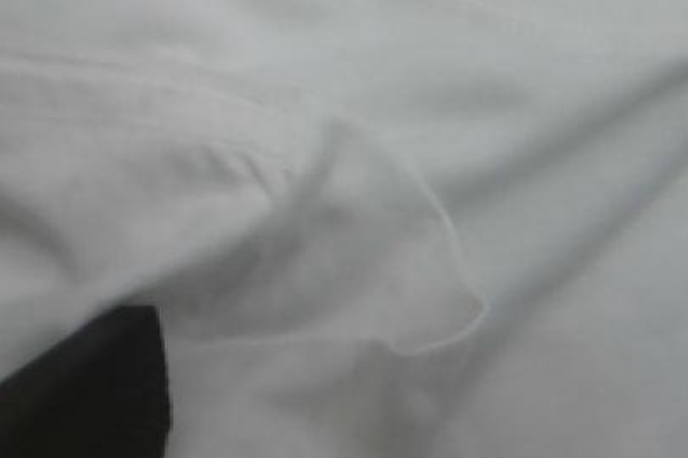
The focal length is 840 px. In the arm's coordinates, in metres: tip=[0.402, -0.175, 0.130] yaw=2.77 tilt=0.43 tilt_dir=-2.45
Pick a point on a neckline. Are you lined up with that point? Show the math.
Neckline: at (522, 0)
Where the gripper would land: (417, 304)
Gap right in the image ≈ 0.023 m
Gap up in the image ≈ 0.060 m
Image right, in the arm's axes = (cos(yaw), sin(yaw)) = (cos(2.77), sin(2.77)) = (-0.932, 0.363)
Image up, in the arm's axes = (-sin(yaw), cos(yaw)) = (-0.363, -0.932)
Move = gap right · image right + gap up · image up = 0.023 · (-0.932, 0.363) + 0.060 · (-0.363, -0.932) = (-0.043, -0.048) m
New position = tip + move = (0.402, -0.175) + (-0.043, -0.048) = (0.359, -0.223) m
Distance to move = √((-0.043)² + (-0.048)²) = 0.064 m
Lined up (within 0.02 m)? 0.064 ≥ 0.02, so no
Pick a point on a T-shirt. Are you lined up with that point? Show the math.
T-shirt: at (522, 117)
Where the gripper would land: (417, 304)
Gap right in the image ≈ 0.022 m
Gap up in the image ≈ 0.037 m
Image right, in the arm's axes = (cos(yaw), sin(yaw)) = (cos(2.77), sin(2.77)) = (-0.932, 0.363)
Image up, in the arm's axes = (-sin(yaw), cos(yaw)) = (-0.363, -0.932)
Move = gap right · image right + gap up · image up = 0.022 · (-0.932, 0.363) + 0.037 · (-0.363, -0.932) = (-0.034, -0.026) m
New position = tip + move = (0.402, -0.175) + (-0.034, -0.026) = (0.368, -0.201) m
Distance to move = √((-0.034)² + (-0.026)²) = 0.043 m
Lined up (within 0.02 m)? 0.043 ≥ 0.02, so no
